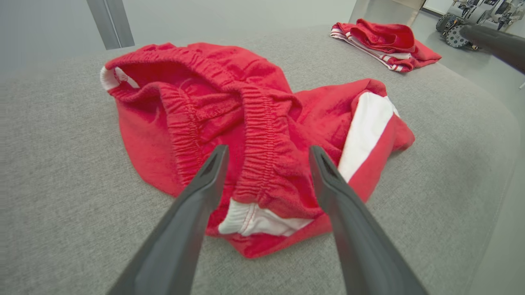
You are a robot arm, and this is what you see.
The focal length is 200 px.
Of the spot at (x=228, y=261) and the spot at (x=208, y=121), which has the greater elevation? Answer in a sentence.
The spot at (x=208, y=121) is higher.
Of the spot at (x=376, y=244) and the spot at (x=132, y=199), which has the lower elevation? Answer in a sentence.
The spot at (x=132, y=199) is lower.
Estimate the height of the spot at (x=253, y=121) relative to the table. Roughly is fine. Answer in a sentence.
Its height is 7 cm.
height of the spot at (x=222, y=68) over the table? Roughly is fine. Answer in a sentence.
Its height is 6 cm.
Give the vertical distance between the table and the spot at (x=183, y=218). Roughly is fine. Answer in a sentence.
Its height is 8 cm.
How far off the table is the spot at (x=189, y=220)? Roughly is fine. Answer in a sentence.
Its height is 8 cm.
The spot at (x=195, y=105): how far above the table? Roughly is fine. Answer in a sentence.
It's 5 cm up.
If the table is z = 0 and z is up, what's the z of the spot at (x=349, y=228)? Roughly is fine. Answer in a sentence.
It's 8 cm up.
